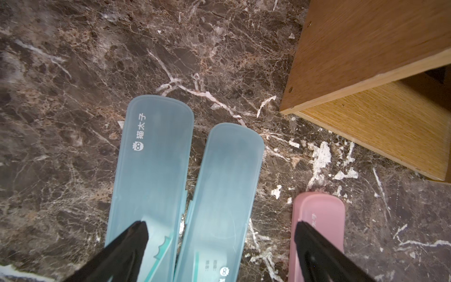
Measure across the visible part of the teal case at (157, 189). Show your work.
True span ≈ 7.7 cm
Endpoints: (114, 183), (186, 194)
Apparent span = √((186 - 114)² + (194 - 183)²) = 73 px
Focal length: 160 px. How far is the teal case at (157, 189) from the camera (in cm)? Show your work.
Depth = focal length × true span / apparent span = 160 × 7.7 / 73 = 16.9 cm
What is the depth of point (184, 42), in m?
0.205
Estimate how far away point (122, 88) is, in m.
0.188
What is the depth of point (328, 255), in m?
0.070
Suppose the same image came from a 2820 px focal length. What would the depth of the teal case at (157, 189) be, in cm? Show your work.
Depth = focal length × true span / apparent span = 2820 × 7.7 / 73 = 297.5 cm
